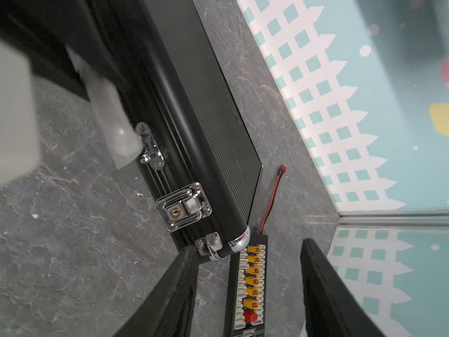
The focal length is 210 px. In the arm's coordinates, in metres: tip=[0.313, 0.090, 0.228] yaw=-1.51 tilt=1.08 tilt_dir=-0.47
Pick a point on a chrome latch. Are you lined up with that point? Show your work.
Chrome latch: at (183, 206)
Where the gripper would land if it went straight down: (114, 245)
Gap right in the image ≈ 0.004 m
Gap up in the image ≈ 0.029 m
Image right, in the arm's axes = (cos(yaw), sin(yaw)) = (cos(-1.51), sin(-1.51)) = (0.061, -0.998)
Image up, in the arm's axes = (-sin(yaw), cos(yaw)) = (0.998, 0.061)
Move = gap right · image right + gap up · image up = 0.004 · (0.061, -0.998) + 0.029 · (0.998, 0.061) = (0.029, -0.002) m
Target = tip + move = (0.313, 0.090) + (0.029, -0.002) = (0.342, 0.088) m
Length of the move = √(0.029² + (-0.002)²) = 0.029 m
Lined up (within 0.02 m)? 0.029 ≥ 0.02, so no
